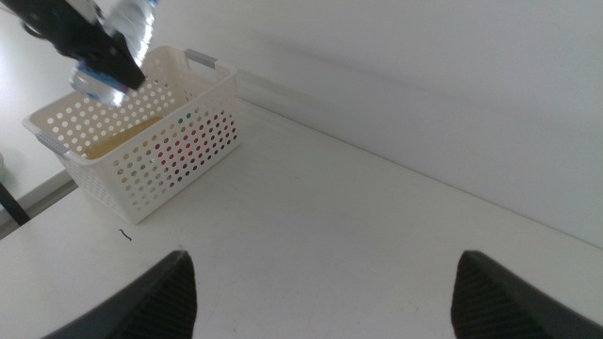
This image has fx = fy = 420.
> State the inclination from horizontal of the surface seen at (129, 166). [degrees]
About 83 deg
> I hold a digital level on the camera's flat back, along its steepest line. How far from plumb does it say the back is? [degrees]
About 43 deg
